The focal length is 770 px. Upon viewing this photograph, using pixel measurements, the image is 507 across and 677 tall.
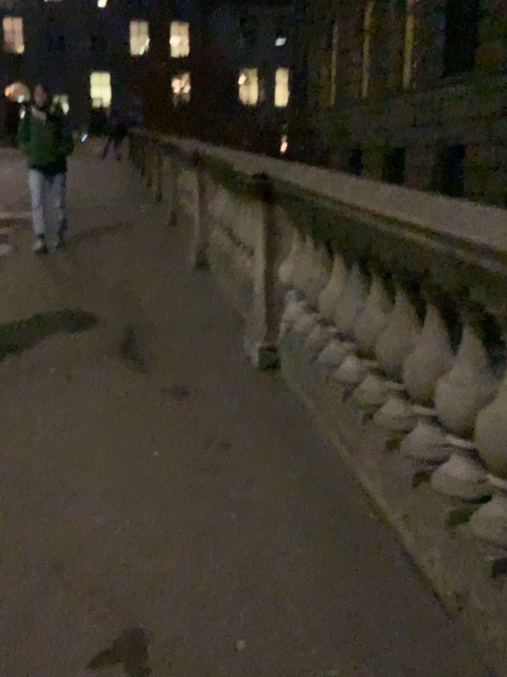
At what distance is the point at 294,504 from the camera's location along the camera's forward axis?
274 cm

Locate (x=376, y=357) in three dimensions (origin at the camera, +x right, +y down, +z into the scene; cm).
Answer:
(45, 7, 283)

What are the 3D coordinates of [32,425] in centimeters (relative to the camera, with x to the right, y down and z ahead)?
(-103, 40, 356)

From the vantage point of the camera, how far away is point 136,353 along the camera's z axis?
4625 mm

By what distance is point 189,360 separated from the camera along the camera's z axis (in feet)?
14.5

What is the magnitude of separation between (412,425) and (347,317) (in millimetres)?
704

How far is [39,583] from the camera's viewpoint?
7.62 feet

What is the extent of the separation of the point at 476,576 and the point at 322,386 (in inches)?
59.6

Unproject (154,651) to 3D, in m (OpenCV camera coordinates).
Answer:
(-0.26, 0.82, 2.00)

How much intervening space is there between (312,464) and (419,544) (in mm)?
807

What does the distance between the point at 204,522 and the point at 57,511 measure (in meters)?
0.55

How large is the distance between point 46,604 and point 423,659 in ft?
3.51

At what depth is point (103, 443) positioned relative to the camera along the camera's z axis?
333 centimetres

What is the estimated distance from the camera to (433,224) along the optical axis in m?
1.99

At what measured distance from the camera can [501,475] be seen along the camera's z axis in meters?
1.89

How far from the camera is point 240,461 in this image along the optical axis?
311 centimetres

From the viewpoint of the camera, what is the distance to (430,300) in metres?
2.39

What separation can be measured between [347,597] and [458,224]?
1092mm
